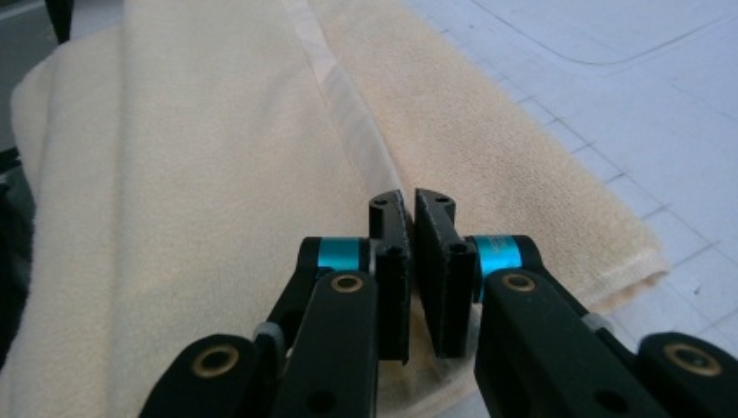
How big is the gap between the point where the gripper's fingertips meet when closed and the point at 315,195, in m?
0.059

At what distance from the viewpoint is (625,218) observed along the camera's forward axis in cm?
13.1

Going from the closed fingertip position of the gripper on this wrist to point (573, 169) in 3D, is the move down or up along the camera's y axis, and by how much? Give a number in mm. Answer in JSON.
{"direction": "up", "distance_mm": 22}

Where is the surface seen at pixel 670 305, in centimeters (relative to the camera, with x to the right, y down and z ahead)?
(9.9, 3.2, 12.3)

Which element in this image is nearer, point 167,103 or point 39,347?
point 39,347

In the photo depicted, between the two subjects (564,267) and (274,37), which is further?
(274,37)

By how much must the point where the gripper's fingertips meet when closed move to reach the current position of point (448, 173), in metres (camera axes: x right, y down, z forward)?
(0.025, -0.022, 0.049)

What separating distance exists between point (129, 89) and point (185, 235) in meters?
0.130

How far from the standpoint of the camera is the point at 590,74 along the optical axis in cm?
19.2

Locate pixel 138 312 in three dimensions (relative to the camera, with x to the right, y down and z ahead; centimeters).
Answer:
(-8.8, 4.0, 14.3)

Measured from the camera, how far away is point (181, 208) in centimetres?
17.0

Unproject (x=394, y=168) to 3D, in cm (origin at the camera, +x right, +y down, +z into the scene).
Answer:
(1.0, -1.6, 15.4)

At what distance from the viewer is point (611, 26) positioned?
0.696ft

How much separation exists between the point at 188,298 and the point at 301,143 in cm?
8.3

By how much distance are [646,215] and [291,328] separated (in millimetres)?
140

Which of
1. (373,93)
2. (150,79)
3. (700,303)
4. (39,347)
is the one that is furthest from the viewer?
(150,79)

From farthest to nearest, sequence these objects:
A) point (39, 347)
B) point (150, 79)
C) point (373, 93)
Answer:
point (150, 79) → point (373, 93) → point (39, 347)

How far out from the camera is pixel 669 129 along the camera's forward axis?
16.4 centimetres

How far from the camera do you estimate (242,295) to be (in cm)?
13.0

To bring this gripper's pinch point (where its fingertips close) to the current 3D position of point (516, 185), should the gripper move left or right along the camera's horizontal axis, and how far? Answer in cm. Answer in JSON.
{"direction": "right", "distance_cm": 5.0}

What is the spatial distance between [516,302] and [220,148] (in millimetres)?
166

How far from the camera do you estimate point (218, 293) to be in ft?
0.451

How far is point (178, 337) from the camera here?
0.128 metres

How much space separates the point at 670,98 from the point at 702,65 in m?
0.031

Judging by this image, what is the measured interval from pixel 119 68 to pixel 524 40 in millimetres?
267

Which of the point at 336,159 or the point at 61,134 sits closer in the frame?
the point at 336,159

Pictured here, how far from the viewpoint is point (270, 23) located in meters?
0.249
